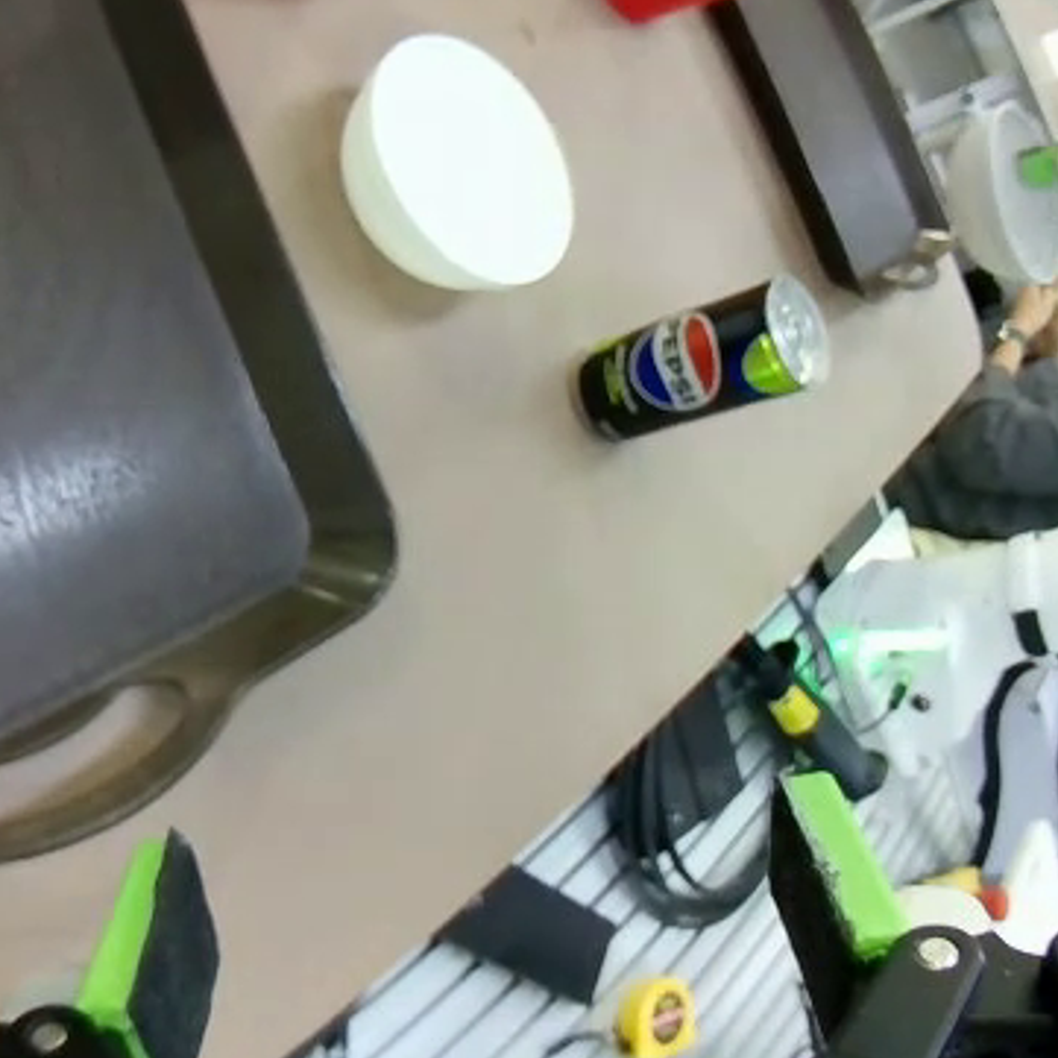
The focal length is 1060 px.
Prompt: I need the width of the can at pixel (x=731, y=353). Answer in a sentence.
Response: It measures about 4.5 cm.

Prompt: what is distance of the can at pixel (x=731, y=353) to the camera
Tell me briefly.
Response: Roughly 43.8 cm.

